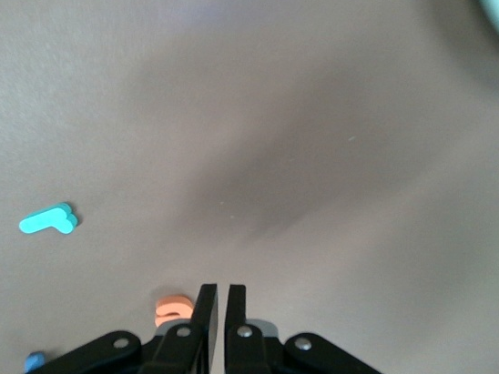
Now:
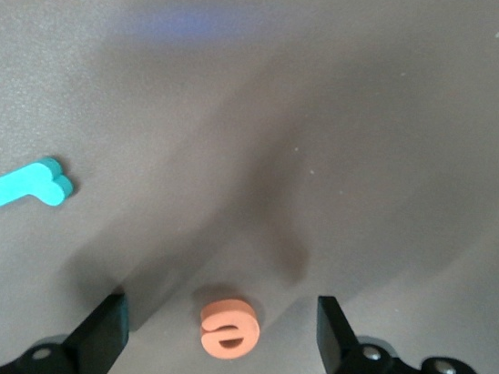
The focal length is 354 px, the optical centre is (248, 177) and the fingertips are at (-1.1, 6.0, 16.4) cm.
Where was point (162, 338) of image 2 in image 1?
[129, 320]
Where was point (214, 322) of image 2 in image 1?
[164, 310]
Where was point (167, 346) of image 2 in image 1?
[132, 325]
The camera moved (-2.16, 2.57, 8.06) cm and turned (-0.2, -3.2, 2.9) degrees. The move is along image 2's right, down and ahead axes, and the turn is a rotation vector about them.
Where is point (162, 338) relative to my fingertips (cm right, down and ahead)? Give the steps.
Same point in image 1: (129, 320)
Lens distortion: small, but the point shifts too little to triangulate reliably
Estimated depth ≈ 15.2 cm
Right of the camera = (x - centre x) · depth / focal length = (162 - 248) · 15.2 / 354 = -3.7 cm
Down from the camera = (y - centre y) · depth / focal length = (338 - 177) · 15.2 / 354 = 6.9 cm
From the fingertips = (right, down, depth) - fingertips = (-3.7, 6.9, 15.2) - (-1.1, 6.0, 16.4) = (-2.6, 0.9, -1.2) cm
Between the fingers? maybe
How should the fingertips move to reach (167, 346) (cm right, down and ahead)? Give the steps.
Same point in image 1: (132, 325)
Lens distortion: small
Without the rotation = (132, 325) rotated by (0.2, 3.2, -2.9) degrees = (161, 326)
Shift in y = 326 - 346 = -20 px
Pixels from centre = 326 - 177 = 149 px
Depth = (focal length · move down - pixels from centre · move ahead) / shift = (354 · 2.57 - 149 · 8.06) / (-20) = (909.78 - 1200.94) / (-20) = -291.16 / (-20) = 14.6 cm
Right of the camera = (x - centre x) · depth / focal length = (167 - 248) · 14.6 / 354 = -3.3 cm
Down from the camera = (y - centre y) · depth / focal length = (346 - 177) · 14.6 / 354 = 7.0 cm
From the fingertips = (right, down, depth) - fingertips = (-3.3, 7.0, 14.6) - (-1.1, 6.0, 16.4) = (-2.2, 1.0, -1.8) cm
Between the fingers? maybe
